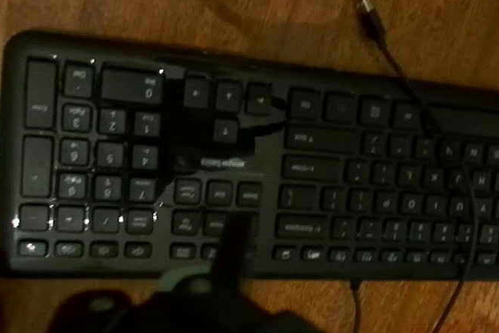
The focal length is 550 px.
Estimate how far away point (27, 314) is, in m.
0.339
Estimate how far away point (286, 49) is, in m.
0.348
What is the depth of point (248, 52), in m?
0.342
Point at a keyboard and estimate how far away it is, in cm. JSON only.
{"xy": [161, 137], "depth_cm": 32.2}
